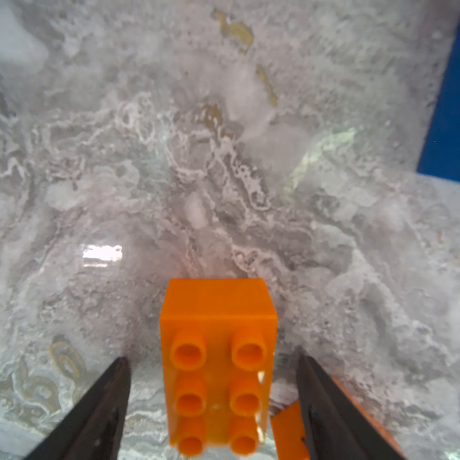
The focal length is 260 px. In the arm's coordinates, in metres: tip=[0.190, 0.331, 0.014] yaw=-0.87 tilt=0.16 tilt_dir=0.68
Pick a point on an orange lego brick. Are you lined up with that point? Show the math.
Orange lego brick: pixel (217, 359)
Where the gripper would land: (212, 372)
Gap right in the image ≈ 0.001 m
Gap up in the image ≈ 0.021 m
Image right, in the arm's axes = (cos(yaw), sin(yaw)) = (cos(-0.87), sin(-0.87)) = (0.645, -0.764)
Image up, in the arm's axes = (-sin(yaw), cos(yaw)) = (0.764, 0.645)
Move = gap right · image right + gap up · image up = 0.001 · (0.645, -0.764) + 0.021 · (0.764, 0.645) = (0.017, 0.013) m
Target = tip + move = (0.190, 0.331) + (0.017, 0.013) = (0.207, 0.344) m
Length of the move = √(0.017² + 0.013²) = 0.021 m
Lined up (within 0.02 m)? 0.021 ≥ 0.02, so no
